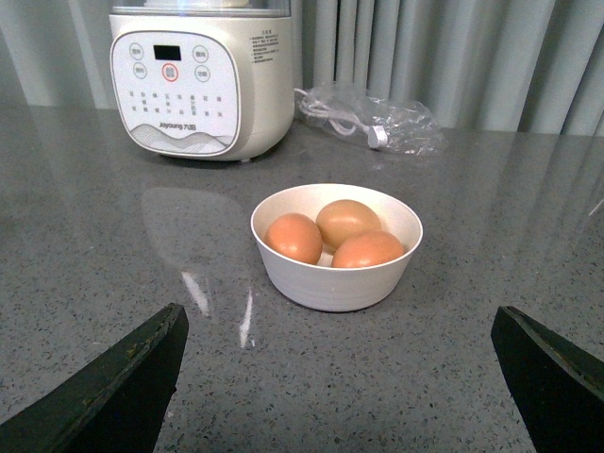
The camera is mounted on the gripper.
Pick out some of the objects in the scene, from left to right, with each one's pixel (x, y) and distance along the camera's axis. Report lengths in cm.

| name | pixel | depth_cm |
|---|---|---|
| white kitchen appliance | [199, 79] | 39.2 |
| brown egg | [296, 237] | 25.8 |
| white power cord | [310, 106] | 63.6 |
| white bowl | [320, 287] | 22.8 |
| brown egg | [338, 221] | 28.0 |
| clear plastic bag | [345, 111] | 57.7 |
| brown egg | [370, 248] | 24.0 |

